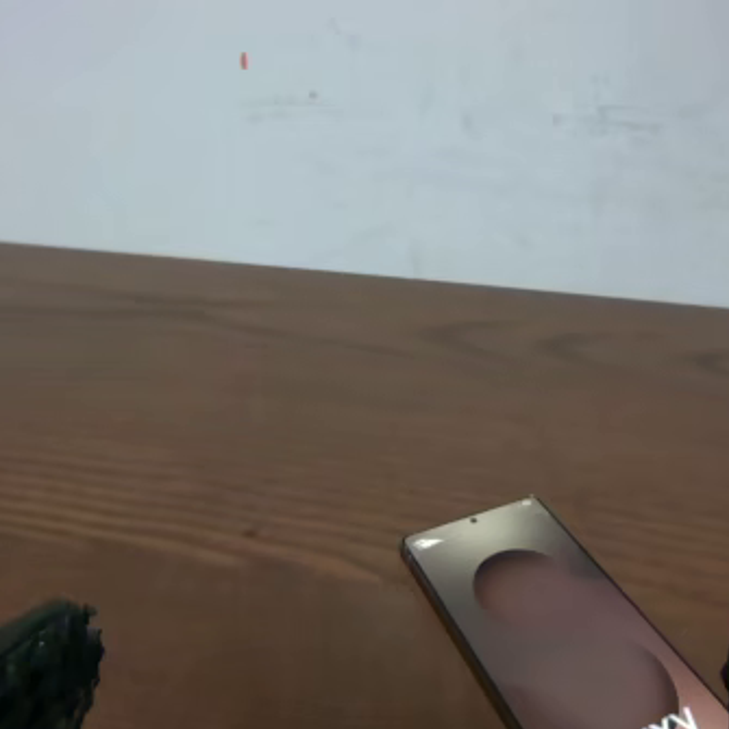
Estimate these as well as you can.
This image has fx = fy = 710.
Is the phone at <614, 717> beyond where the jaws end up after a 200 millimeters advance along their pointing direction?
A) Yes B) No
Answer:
B
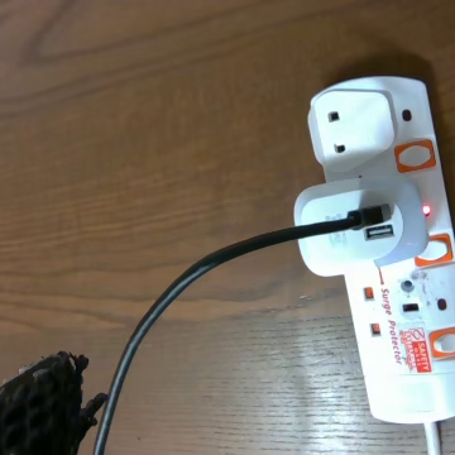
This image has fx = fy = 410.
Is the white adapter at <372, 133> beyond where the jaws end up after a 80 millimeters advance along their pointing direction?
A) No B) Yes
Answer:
B
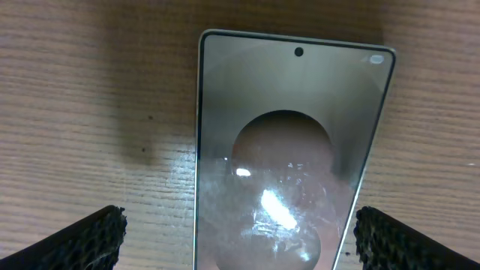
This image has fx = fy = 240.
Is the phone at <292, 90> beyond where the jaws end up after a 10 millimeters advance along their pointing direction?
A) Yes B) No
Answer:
A
